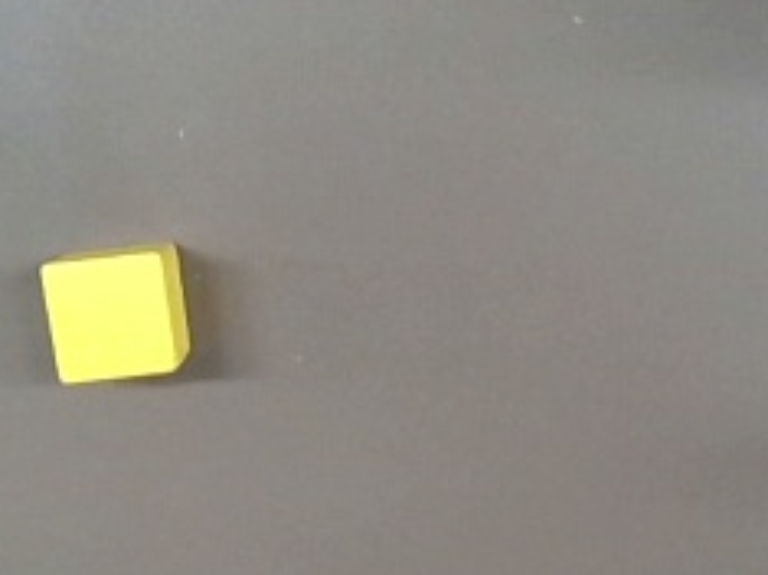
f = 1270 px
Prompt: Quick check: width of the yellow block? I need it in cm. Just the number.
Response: 5.7

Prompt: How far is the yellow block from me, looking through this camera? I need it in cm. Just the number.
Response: 51.8

